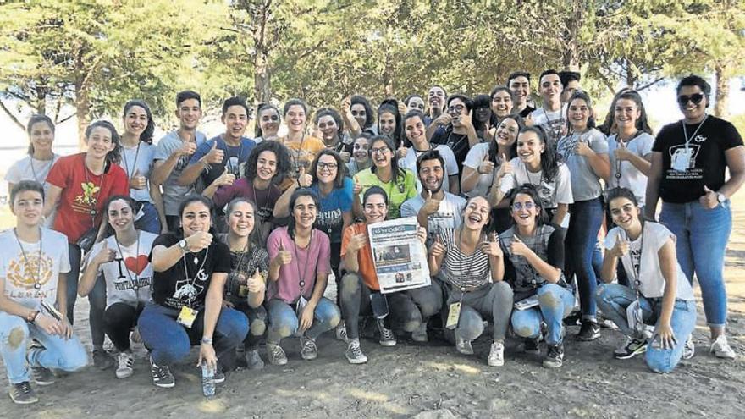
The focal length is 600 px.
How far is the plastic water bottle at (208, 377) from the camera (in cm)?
408.2
